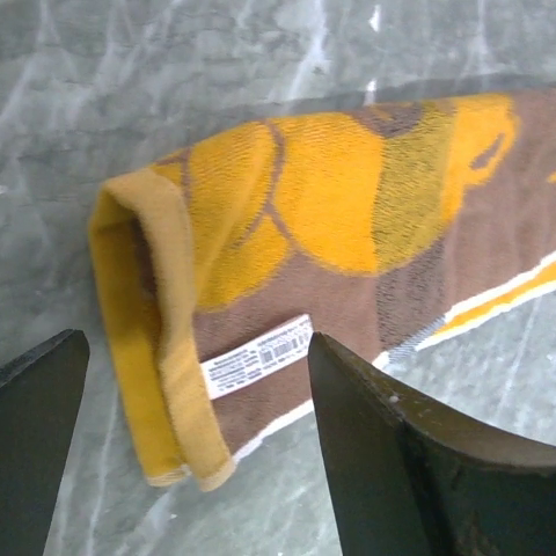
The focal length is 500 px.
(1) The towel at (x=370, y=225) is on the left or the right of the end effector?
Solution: Right.
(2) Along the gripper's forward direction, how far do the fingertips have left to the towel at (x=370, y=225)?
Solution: 7.7 centimetres.
